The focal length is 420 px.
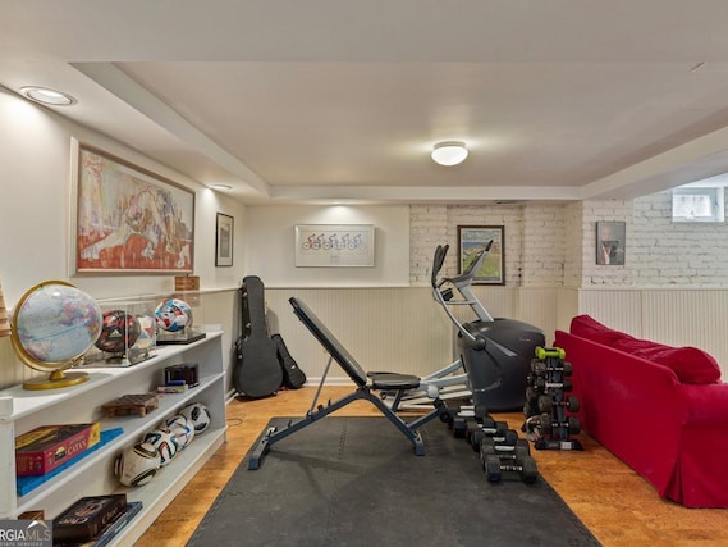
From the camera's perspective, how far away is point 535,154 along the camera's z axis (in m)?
3.31

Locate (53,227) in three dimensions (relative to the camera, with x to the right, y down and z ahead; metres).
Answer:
(-1.53, -0.23, 2.11)

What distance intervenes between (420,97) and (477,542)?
2288 millimetres

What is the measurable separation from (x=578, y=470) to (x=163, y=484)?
259 centimetres

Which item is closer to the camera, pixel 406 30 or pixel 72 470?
pixel 406 30

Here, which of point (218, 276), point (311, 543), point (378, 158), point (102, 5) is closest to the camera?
point (102, 5)

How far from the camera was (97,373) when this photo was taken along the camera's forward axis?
195 cm

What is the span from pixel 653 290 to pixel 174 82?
486cm

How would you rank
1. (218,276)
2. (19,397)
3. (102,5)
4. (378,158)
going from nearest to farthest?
(102,5)
(19,397)
(378,158)
(218,276)

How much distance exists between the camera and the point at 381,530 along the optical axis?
2.10 metres

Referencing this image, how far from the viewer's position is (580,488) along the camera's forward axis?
2481 millimetres

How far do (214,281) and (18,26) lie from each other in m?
2.91

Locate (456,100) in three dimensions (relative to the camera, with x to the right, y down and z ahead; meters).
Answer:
(0.51, -0.96, 2.29)

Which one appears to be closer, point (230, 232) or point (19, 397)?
point (19, 397)

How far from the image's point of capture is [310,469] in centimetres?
280

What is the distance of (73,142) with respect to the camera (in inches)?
86.8

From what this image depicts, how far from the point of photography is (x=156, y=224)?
3038 mm

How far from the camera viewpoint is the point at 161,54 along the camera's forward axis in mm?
1604

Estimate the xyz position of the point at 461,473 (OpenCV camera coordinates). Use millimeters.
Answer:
(641, 1308, 2700)

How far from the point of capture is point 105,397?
2420 mm

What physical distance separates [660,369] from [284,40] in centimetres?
258

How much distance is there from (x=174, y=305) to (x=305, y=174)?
187cm

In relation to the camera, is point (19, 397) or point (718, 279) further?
point (718, 279)
